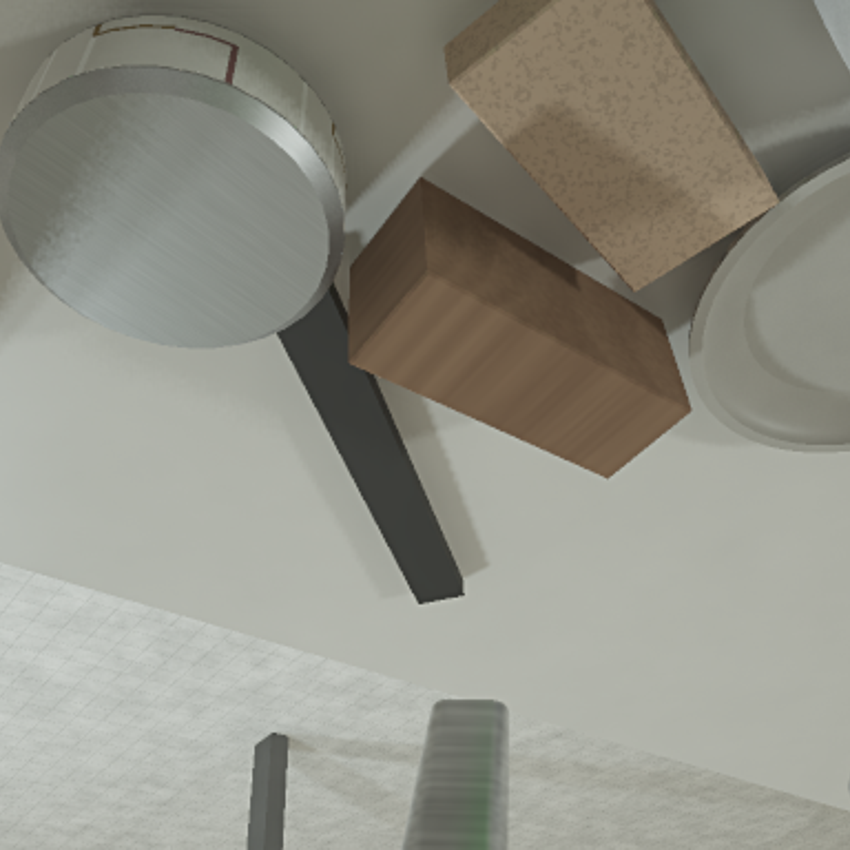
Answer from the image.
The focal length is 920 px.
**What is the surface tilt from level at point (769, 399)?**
22 deg

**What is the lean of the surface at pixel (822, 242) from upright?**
90 deg

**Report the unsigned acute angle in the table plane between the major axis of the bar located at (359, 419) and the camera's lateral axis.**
75 deg

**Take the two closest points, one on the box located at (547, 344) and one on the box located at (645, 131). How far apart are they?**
13 mm

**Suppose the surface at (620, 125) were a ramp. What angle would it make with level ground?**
0 deg

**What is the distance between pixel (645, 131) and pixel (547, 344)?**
62 mm

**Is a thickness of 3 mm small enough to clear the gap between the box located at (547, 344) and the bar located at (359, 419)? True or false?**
True

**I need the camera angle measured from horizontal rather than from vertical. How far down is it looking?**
43 deg

